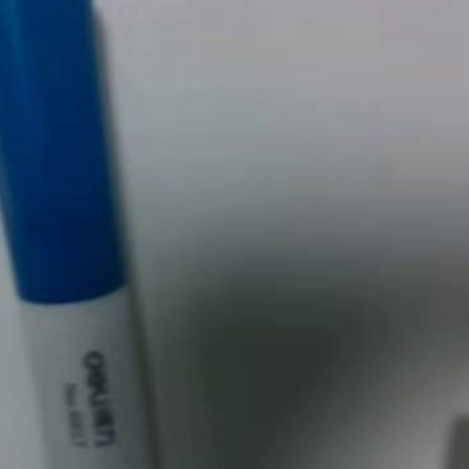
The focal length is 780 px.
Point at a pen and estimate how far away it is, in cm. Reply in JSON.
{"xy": [32, 54], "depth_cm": 8.6}
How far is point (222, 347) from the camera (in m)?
0.116
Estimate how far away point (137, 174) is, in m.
0.105
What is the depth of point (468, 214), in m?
0.114
